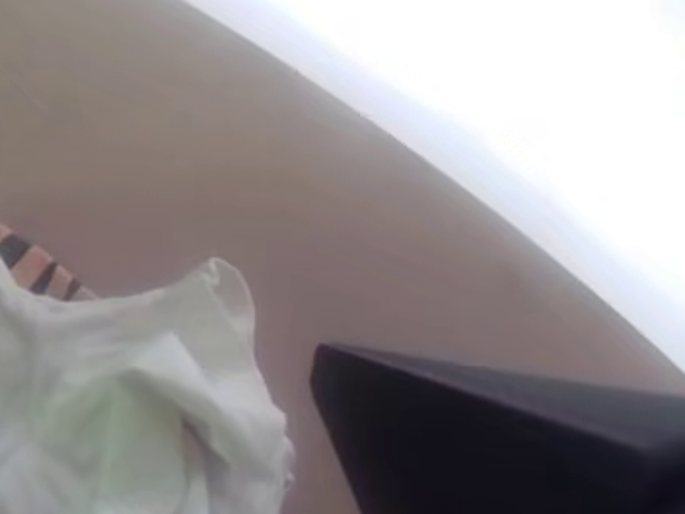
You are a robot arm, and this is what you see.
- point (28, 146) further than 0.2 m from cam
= yep
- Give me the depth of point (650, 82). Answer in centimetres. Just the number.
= 56.0
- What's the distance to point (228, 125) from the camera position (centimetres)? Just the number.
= 43.7
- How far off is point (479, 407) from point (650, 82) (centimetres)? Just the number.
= 58.4
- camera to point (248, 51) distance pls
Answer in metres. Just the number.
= 0.470
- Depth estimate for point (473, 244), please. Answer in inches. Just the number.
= 18.0
